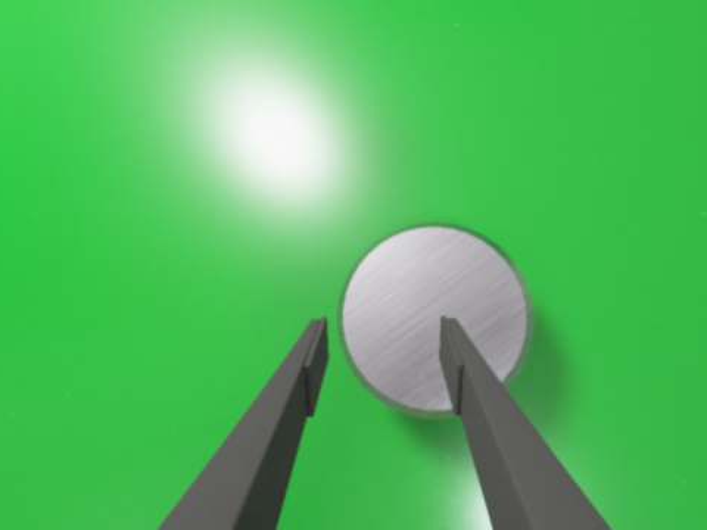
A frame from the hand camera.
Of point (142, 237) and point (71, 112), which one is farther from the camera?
point (71, 112)
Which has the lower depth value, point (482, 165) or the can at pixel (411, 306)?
the can at pixel (411, 306)
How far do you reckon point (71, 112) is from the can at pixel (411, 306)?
0.28 metres
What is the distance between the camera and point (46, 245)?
0.26 metres
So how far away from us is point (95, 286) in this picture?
0.25 metres
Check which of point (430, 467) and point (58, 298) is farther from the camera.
point (58, 298)
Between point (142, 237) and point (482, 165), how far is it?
0.21 metres
